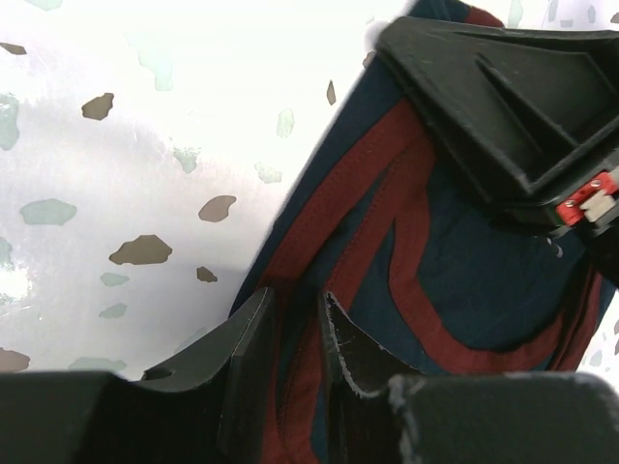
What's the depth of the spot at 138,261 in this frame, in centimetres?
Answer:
The spot at 138,261 sits about 12.9 cm away.
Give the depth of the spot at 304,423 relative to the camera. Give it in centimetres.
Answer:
The spot at 304,423 sits about 17.6 cm away.
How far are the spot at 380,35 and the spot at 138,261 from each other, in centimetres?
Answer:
Straight line: 12.4 cm.
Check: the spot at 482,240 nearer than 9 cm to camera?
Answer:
No
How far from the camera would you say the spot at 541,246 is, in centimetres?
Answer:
22.9 cm from the camera.
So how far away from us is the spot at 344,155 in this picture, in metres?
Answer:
Roughly 0.152 m.
